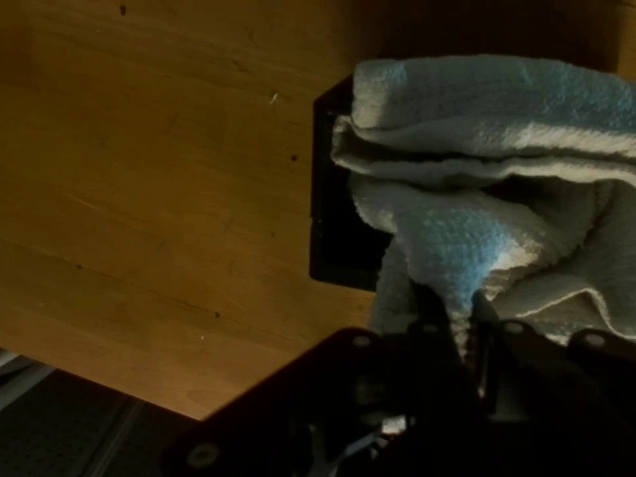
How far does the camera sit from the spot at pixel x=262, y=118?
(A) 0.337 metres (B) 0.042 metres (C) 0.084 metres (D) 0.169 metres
(A) 0.337 metres

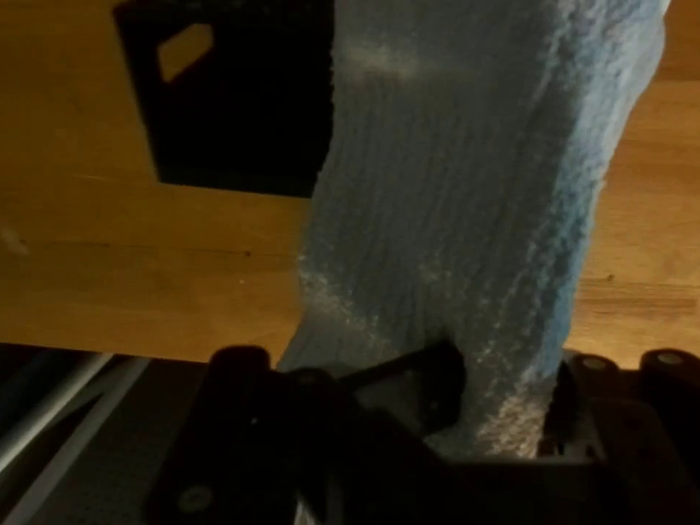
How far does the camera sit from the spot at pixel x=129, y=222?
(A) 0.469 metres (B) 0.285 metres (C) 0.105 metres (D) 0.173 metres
(A) 0.469 metres

